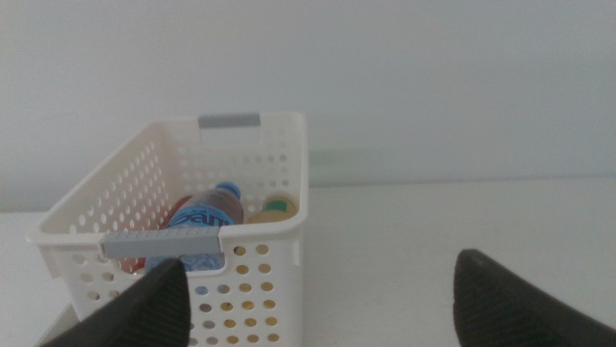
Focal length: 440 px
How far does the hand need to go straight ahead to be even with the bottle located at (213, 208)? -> 23.8 cm forward.
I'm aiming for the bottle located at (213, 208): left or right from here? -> Pretty sure it's left.
